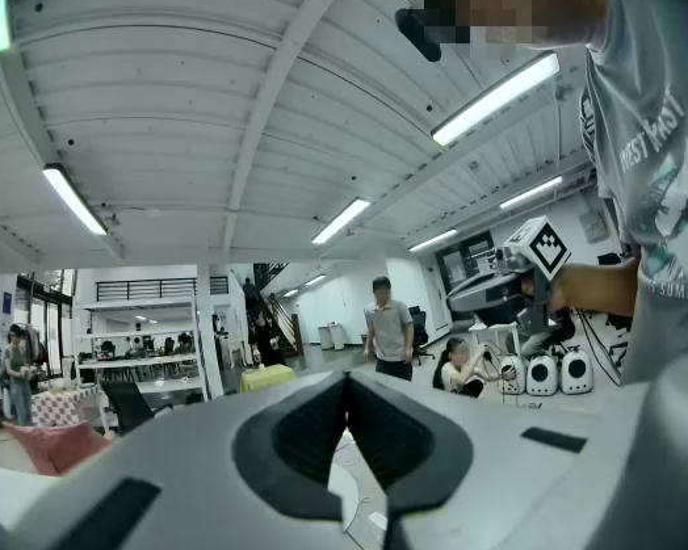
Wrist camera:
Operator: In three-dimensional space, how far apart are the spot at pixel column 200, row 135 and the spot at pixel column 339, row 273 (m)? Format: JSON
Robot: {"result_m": 4.56}
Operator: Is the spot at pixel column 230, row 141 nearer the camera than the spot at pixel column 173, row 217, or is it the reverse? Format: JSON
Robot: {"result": "spot at pixel column 230, row 141"}
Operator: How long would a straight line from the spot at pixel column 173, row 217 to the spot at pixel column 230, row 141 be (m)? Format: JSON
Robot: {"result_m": 1.47}
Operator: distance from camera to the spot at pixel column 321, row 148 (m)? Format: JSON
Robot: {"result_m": 1.71}
